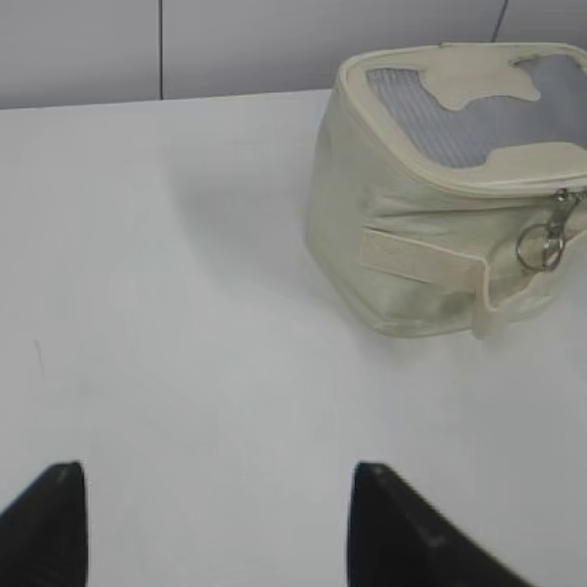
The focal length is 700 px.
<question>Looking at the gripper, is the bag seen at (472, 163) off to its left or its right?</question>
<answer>Right</answer>
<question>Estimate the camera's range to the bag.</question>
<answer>Around 42.5 centimeters</answer>
